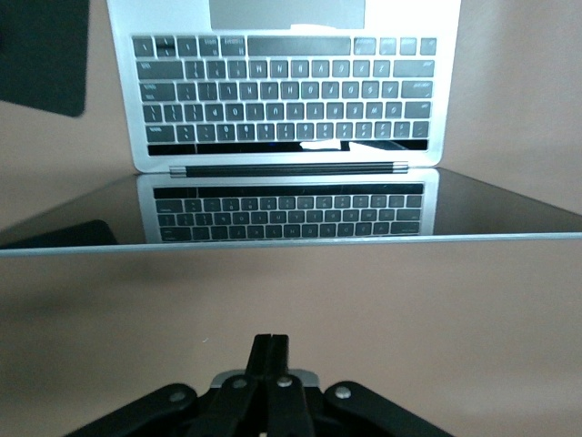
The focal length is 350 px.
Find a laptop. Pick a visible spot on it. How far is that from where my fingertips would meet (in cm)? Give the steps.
Where the fingertips would meet: at (271, 355), depth ≈ 16.4 cm
Laptop: at (287, 120), depth ≈ 33.3 cm
Ahead = object depth − fingertip depth = 33.3 − 16.4 = 16.9 cm
Right of the fingertips ≈ 0.5 cm
Down from the fingertips ≈ -15.8 cm
Straight-line distance = √(ahead² + right² + down²) = √(16.9² + 0.5² + (-15.8)²) = 23.1 cm
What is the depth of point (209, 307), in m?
0.398
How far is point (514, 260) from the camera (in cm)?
40.2
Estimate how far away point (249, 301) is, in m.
0.399
